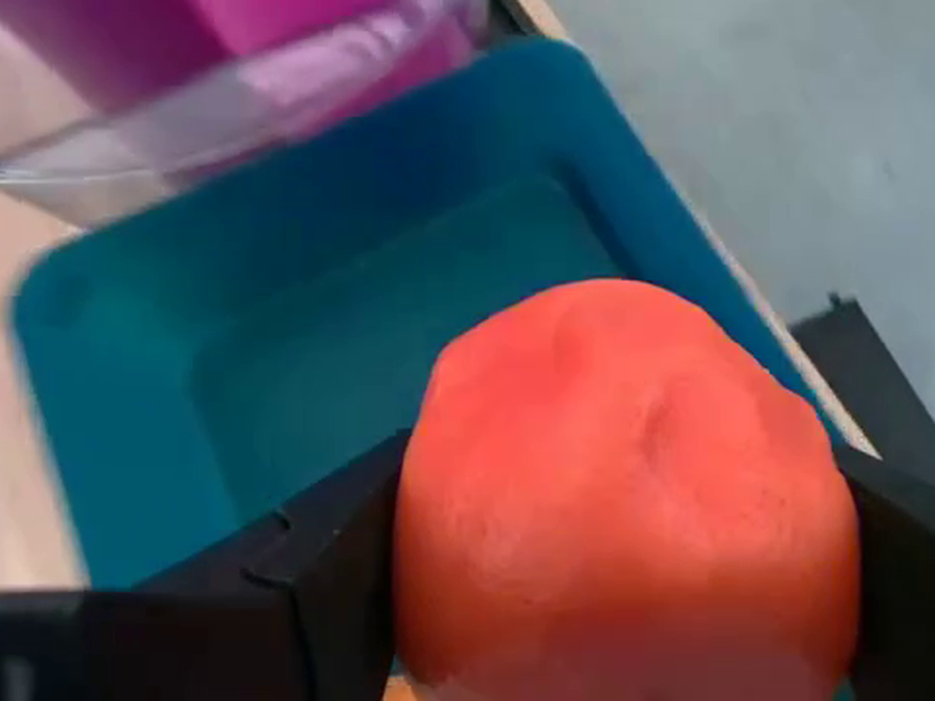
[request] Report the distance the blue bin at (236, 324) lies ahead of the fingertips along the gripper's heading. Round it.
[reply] 13 centimetres.
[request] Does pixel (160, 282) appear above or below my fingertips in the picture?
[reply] Above.
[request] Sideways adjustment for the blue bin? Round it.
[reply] 13 centimetres to the left.
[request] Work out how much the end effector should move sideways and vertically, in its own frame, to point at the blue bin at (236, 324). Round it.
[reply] 13 centimetres to the left; 2 centimetres down.
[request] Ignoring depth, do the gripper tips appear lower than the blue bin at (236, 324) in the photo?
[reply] Yes.
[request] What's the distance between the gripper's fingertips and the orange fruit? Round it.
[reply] 4 centimetres.
